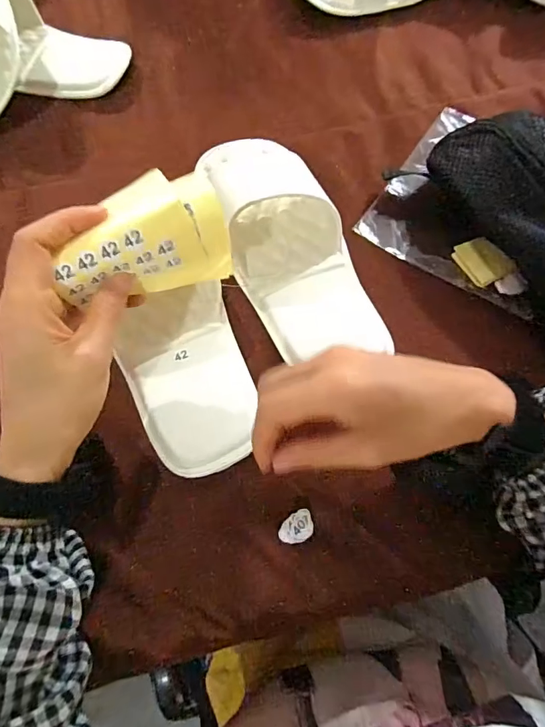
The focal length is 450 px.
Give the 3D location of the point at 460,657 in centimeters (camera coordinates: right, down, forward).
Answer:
(14.9, 23.4, 35.4)

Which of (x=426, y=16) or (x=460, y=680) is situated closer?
(x=460, y=680)

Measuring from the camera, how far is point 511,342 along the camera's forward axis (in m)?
0.36

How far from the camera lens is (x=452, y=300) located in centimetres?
37.7

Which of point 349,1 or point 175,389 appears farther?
point 349,1

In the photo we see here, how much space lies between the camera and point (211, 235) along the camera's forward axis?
274 millimetres

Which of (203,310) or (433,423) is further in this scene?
(203,310)

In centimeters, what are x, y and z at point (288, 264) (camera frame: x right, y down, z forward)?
(1.3, -8.4, 37.7)

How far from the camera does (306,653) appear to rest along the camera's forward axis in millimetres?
372

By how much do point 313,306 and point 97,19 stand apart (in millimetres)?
424

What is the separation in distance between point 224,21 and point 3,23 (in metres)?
0.22

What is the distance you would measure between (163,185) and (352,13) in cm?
38.5

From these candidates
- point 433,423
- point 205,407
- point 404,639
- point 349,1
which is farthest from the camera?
point 349,1

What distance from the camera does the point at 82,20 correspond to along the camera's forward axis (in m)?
0.49

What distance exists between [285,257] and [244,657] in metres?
0.38

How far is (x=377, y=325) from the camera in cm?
35.2

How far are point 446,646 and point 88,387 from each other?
34.5cm

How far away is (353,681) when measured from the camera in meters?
0.35

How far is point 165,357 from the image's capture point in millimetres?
347

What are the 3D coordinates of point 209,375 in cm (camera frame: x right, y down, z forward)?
(-4.9, 0.9, 34.5)

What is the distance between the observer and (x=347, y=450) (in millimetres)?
255

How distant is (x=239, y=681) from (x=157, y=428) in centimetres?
28.8

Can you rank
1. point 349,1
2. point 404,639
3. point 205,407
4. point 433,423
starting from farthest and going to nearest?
point 349,1 → point 404,639 → point 205,407 → point 433,423
